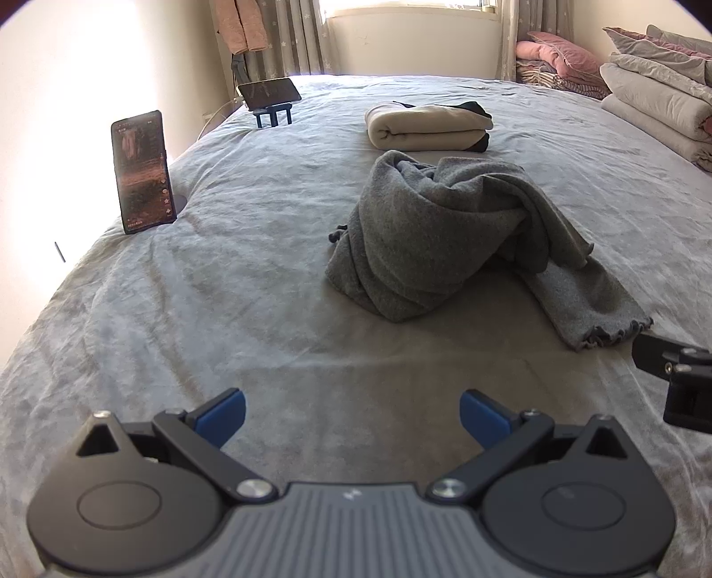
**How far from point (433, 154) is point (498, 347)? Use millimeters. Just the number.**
349

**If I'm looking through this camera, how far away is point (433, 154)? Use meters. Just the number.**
0.436

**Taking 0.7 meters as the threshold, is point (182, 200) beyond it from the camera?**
Nope.

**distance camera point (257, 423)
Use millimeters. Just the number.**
173

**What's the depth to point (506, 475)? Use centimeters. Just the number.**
6.2

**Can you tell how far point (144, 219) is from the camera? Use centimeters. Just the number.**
35.9

